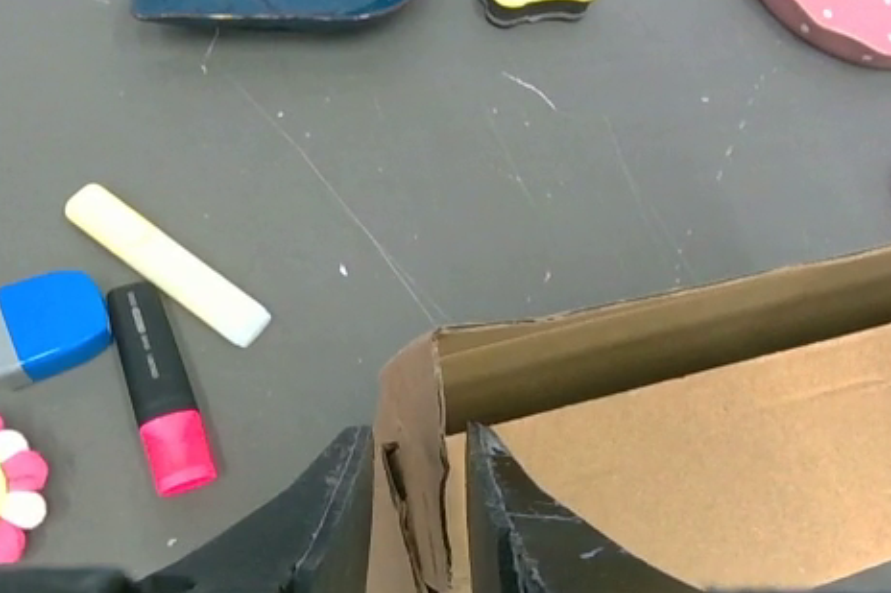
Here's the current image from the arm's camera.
- Is more or less of the box located at (799, 425) found on the photo's right half than on its left half?
= more
- Coming at the blue eraser from the side opposite the gripper: is that from the left or right in the image?
= left
- Should the gripper head left in the camera's view if it wants to get sideways closer to the blue eraser?
= yes
